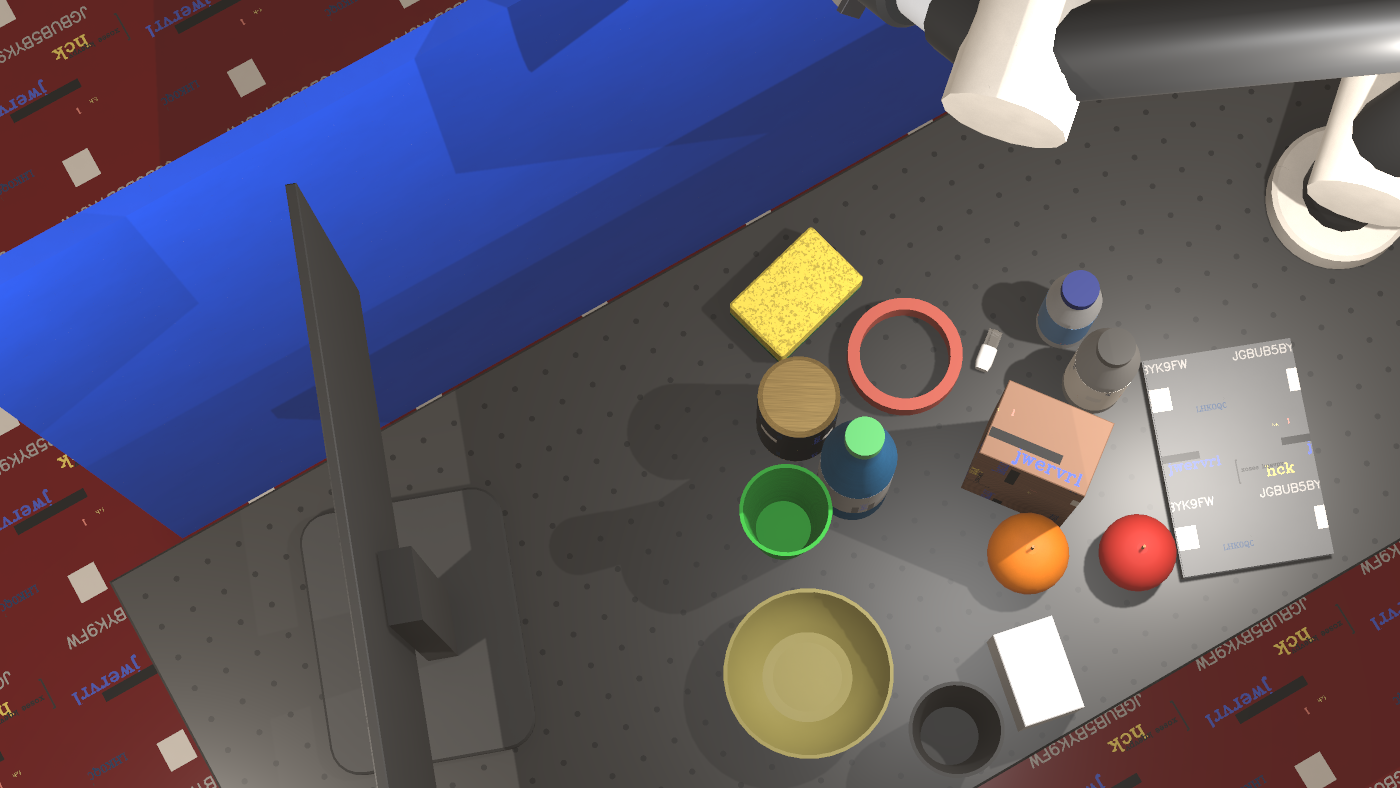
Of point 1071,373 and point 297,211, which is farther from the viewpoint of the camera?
point 1071,373

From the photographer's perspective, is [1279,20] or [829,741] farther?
[829,741]

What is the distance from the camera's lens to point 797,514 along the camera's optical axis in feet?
7.555

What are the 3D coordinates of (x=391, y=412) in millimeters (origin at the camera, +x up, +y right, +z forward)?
(-21, -344, 3083)

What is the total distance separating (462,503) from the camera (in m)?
2.301

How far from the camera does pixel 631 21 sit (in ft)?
7.489

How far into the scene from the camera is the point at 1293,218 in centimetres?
231.5

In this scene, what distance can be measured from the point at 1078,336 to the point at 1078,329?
33 mm

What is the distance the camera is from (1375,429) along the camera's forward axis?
231.6cm

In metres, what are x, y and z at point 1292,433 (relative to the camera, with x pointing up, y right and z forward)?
(-0.033, 0.493, 2.304)

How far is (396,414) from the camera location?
310.4 centimetres

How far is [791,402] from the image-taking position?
86.65 inches

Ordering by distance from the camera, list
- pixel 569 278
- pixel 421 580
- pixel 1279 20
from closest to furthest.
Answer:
pixel 1279 20
pixel 421 580
pixel 569 278

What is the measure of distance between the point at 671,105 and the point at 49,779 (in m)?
1.090

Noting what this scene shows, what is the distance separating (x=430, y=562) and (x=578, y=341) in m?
0.224

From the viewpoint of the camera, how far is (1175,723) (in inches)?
120.03

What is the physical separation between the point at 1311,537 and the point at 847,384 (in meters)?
0.404
